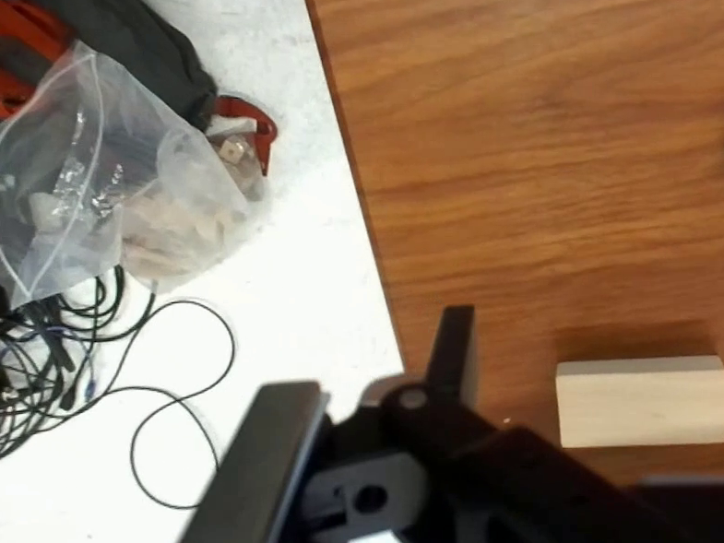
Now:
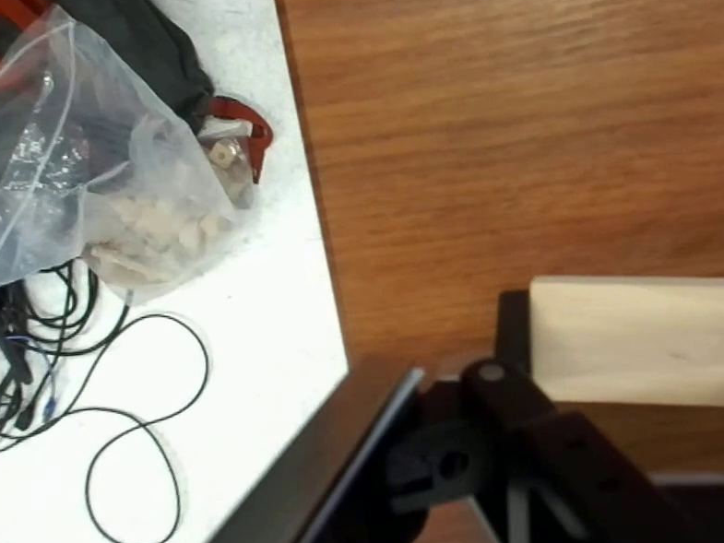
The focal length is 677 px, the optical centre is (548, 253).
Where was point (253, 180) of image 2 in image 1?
[262, 172]
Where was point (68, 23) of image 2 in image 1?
[89, 55]
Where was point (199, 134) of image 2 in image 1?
[208, 133]
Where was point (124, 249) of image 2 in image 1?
[146, 244]
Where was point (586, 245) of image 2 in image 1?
[583, 342]
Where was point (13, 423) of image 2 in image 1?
[57, 404]
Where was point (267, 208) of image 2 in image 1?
[278, 198]
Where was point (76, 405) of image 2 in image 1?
[114, 385]
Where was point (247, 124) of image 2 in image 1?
[252, 121]
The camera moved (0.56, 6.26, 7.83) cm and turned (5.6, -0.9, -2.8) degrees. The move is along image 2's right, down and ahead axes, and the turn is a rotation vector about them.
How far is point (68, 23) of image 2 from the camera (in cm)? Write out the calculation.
Same point in image 1: (89, 55)
Lens distortion: small
With the camera's turn undone = (89, 55) rotated by (-5.6, 0.9, 2.8) degrees = (124, 106)
Shift in y = 106 - 23 = 83 px
Pixels from centre = 106 - 253 = -147 px
Depth = (focal length * move down - pixels from centre * move ahead) / shift = (677 * 6.26 - (-147) * 7.83) / 83 = (4238.02 - (-1151.01)) / 83 = 5389.03 / 83 = 64.9 cm
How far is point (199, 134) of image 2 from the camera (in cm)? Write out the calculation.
Same point in image 1: (208, 133)
Lens distortion: small
With the camera's turn undone = (208, 133) rotated by (-5.6, 0.9, 2.8) degrees = (230, 185)
Shift in y = 185 - 134 = 51 px
Pixels from centre = 185 - 253 = -68 px
Depth = (focal length * move down - pixels from centre * move ahead) / shift = (677 * 6.26 - (-68) * 7.83) / 51 = (4238.02 - (-532.44)) / 51 = 4770.46 / 51 = 93.5 cm
